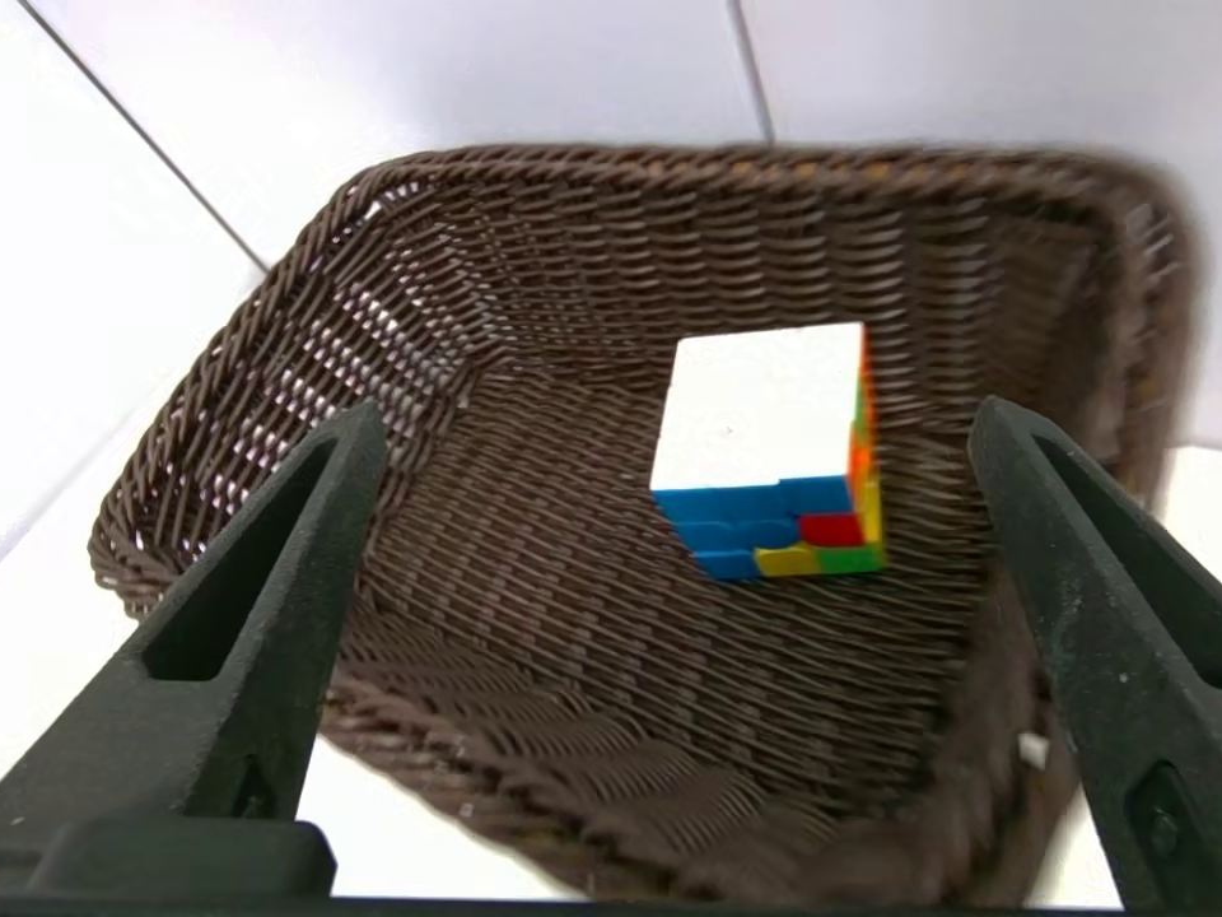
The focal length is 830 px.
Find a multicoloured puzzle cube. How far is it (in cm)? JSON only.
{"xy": [769, 432], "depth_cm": 23.0}
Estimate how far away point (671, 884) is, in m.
0.147
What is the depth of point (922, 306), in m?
0.249
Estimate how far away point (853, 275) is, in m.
0.254
